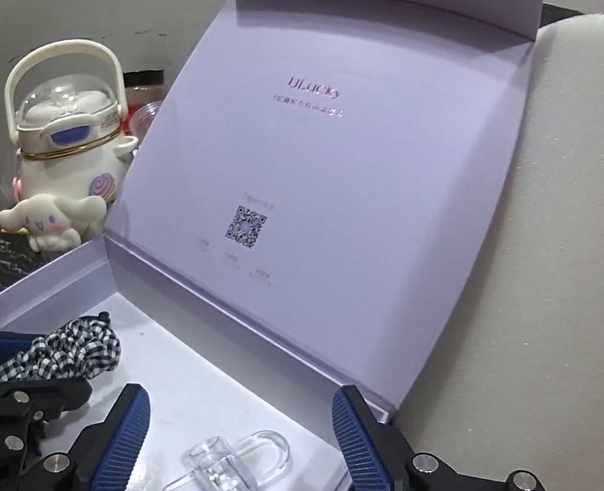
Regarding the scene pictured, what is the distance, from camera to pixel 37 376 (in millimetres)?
127

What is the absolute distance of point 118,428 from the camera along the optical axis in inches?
3.10

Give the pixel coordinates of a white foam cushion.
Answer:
[600, 246]

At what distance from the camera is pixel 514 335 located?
12.9 cm

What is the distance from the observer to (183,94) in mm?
230

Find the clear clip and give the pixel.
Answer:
(231, 474)

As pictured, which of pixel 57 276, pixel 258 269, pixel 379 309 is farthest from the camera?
pixel 57 276

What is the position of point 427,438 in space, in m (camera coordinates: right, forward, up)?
(0.068, 0.160, -0.095)

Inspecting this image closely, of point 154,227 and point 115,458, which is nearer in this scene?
point 115,458

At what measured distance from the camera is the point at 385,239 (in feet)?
0.551

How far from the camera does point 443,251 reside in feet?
0.517

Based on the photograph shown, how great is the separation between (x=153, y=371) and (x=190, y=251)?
8.3 centimetres

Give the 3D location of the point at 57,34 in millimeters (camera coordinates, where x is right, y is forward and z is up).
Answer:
(-361, 409, 358)

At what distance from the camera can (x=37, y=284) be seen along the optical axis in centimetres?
19.3

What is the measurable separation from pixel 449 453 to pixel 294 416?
0.092 metres

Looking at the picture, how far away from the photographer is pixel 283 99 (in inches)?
7.92

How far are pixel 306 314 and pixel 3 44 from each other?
0.730 m

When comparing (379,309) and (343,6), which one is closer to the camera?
(379,309)

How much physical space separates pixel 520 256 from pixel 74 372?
0.213 meters
